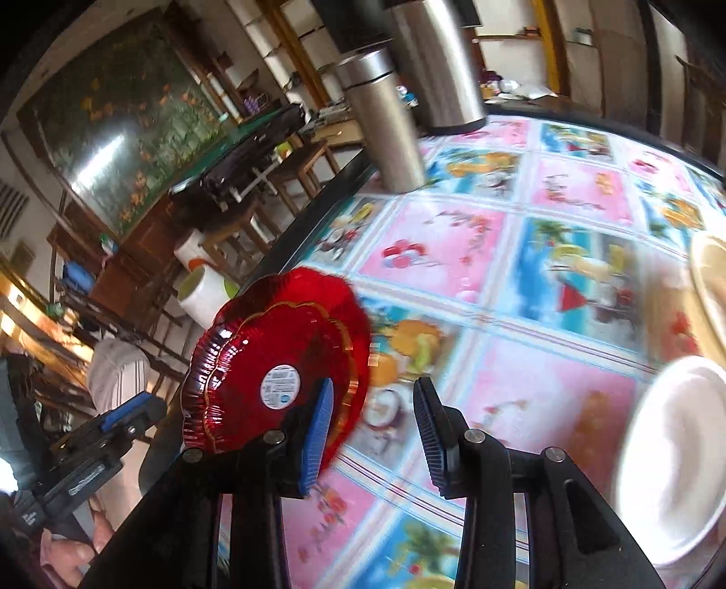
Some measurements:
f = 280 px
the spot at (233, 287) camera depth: 147 centimeters
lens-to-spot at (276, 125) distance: 139 centimeters
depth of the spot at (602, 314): 17 centimeters
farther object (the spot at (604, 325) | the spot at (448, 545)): the spot at (604, 325)
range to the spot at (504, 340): 19 centimeters
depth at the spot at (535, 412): 16 centimeters
